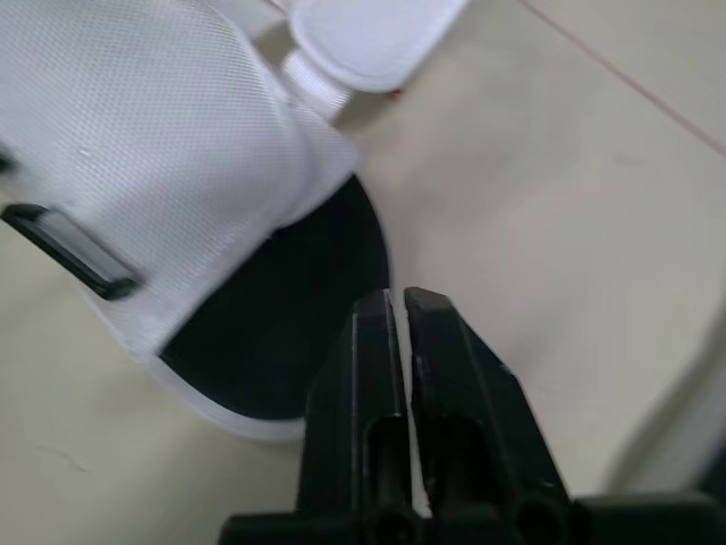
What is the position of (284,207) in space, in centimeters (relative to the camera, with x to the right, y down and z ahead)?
(-2.4, -2.0, 12.9)

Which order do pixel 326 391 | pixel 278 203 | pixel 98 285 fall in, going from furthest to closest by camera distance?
pixel 278 203
pixel 98 285
pixel 326 391

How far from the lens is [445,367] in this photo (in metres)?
0.07

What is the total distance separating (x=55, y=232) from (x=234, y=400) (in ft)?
0.22

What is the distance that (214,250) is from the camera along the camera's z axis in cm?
11.6

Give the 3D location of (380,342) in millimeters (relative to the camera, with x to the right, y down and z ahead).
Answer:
(2, 11, 73)

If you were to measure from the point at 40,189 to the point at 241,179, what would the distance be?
49mm

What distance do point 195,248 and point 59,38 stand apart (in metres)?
0.06

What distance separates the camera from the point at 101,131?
0.11 m

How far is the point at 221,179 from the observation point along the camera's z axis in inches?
4.65

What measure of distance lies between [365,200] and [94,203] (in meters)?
0.09

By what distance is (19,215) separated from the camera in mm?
98

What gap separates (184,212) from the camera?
0.11 meters

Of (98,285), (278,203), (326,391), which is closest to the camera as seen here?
(326,391)

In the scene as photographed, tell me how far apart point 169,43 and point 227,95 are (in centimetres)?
2.1

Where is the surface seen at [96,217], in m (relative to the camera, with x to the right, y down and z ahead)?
(-0.064, -0.013, 0.103)

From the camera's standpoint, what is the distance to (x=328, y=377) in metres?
0.07

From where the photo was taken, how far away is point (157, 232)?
0.362 feet

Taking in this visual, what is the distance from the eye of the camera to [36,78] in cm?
10.8

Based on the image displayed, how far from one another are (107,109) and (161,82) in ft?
0.05

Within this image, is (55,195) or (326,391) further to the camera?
(55,195)

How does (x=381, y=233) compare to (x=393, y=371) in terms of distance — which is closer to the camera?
(x=393, y=371)

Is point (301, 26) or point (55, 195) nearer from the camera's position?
point (55, 195)
